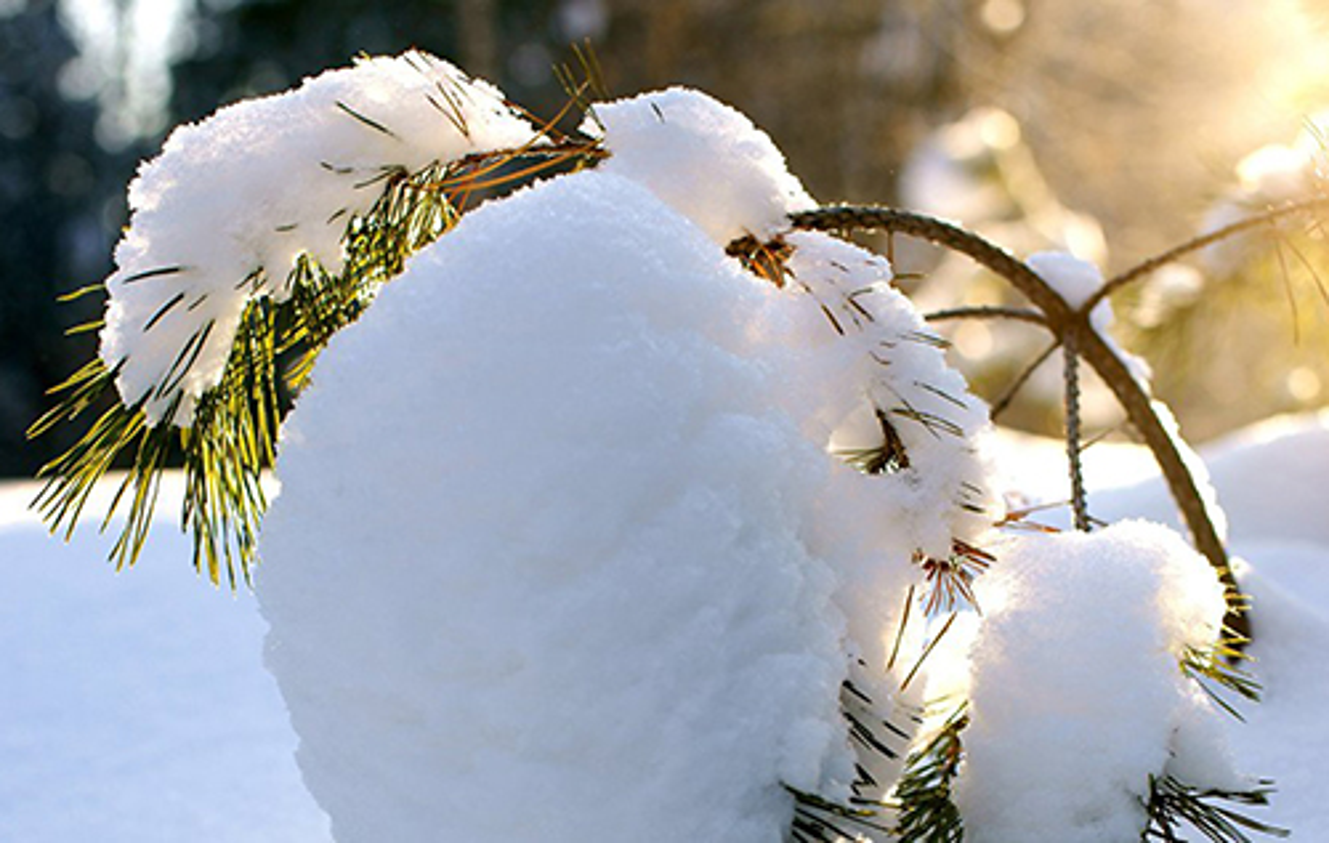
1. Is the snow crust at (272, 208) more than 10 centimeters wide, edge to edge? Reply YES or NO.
NO
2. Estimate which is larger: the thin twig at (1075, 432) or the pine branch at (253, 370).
The pine branch
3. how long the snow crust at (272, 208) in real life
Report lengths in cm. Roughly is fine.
18 centimeters
